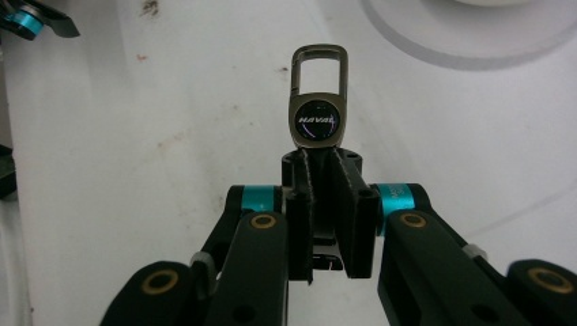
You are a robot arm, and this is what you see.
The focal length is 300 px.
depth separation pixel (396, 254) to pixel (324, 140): 5.1 cm
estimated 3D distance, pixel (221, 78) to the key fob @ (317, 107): 15.5 cm
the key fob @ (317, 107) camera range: 12.0 cm
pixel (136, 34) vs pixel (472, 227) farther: Pixel (136, 34)
